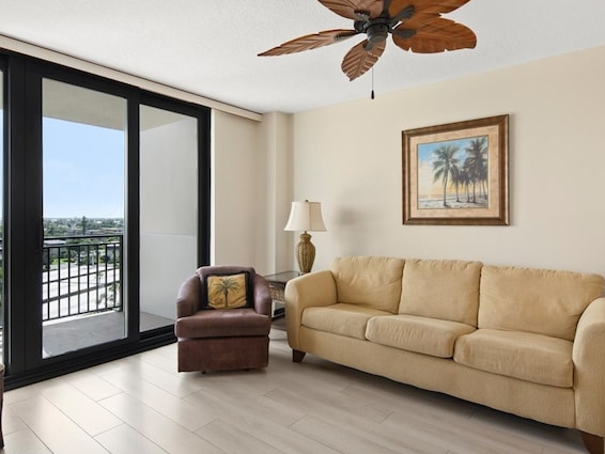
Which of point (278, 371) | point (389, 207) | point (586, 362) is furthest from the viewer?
point (389, 207)

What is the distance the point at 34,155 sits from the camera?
2823 mm

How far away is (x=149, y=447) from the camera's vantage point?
202 centimetres

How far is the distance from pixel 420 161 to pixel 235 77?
1.89m

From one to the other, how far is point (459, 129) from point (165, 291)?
3.69m

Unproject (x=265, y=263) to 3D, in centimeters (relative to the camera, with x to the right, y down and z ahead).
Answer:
(-45, 44, 453)

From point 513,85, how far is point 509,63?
0.60 feet

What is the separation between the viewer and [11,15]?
2.26m

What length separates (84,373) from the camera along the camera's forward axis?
9.85 ft

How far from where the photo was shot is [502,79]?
3090 millimetres

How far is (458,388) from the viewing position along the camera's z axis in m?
2.40

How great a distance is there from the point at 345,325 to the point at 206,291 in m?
1.31

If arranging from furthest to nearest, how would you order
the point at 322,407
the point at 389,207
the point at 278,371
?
the point at 389,207 → the point at 278,371 → the point at 322,407

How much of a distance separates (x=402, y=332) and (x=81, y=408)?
2.19 metres

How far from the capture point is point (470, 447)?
207cm

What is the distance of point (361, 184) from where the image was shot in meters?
3.93

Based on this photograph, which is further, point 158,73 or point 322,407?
point 158,73

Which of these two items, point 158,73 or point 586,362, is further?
point 158,73

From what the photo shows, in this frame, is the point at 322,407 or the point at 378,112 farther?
the point at 378,112

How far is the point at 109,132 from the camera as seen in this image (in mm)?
3402

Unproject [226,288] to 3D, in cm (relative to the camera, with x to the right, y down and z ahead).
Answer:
(-69, 56, 333)

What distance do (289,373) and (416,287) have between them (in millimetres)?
1278

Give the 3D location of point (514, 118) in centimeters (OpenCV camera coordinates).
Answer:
(176, -91, 305)
